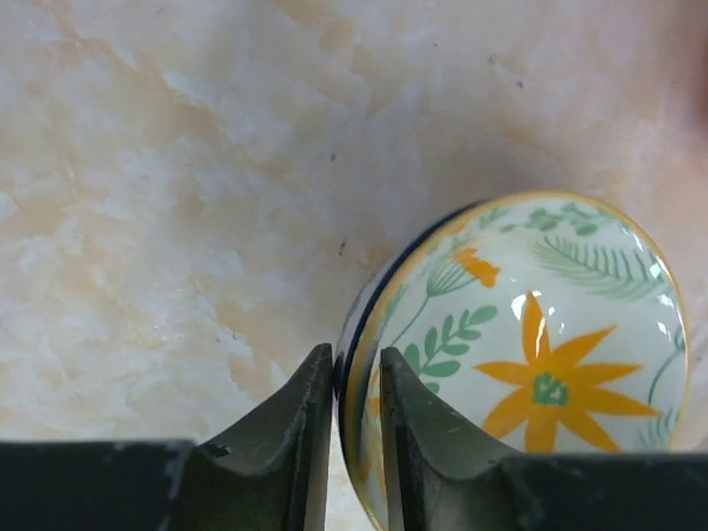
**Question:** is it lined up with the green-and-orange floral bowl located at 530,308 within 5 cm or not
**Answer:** No

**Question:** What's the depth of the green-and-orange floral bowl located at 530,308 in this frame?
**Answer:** In this image, the depth of the green-and-orange floral bowl located at 530,308 is roughly 17.3 cm.

